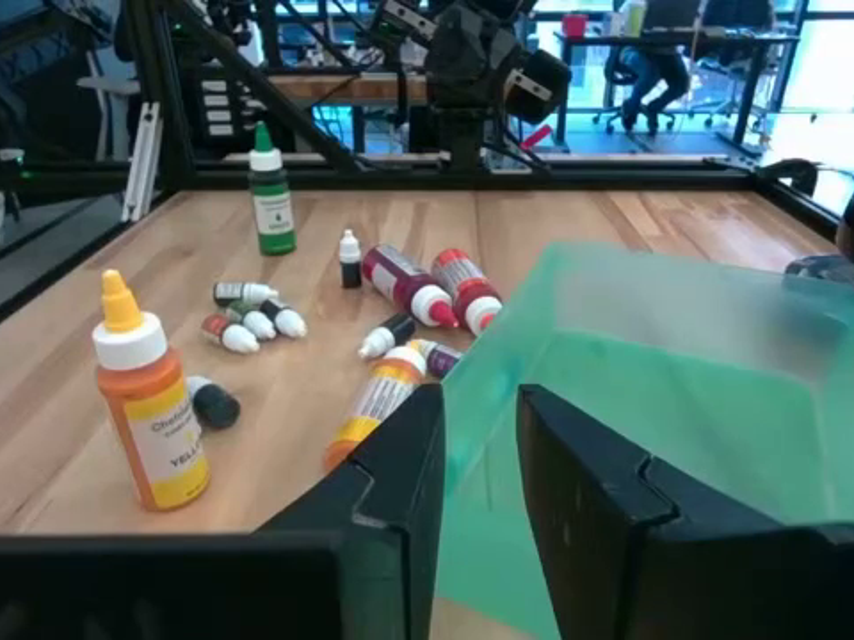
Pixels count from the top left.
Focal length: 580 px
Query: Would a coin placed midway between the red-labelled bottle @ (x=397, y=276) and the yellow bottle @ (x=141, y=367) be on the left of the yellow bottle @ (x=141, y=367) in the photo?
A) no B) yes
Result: A)
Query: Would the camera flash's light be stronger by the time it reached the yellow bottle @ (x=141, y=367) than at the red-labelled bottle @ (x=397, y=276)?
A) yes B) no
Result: A)
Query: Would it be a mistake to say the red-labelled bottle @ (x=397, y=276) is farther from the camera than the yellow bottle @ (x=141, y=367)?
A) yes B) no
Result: B)
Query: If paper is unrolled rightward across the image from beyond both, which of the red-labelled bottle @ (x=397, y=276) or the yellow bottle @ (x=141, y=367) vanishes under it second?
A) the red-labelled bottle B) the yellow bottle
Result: A)
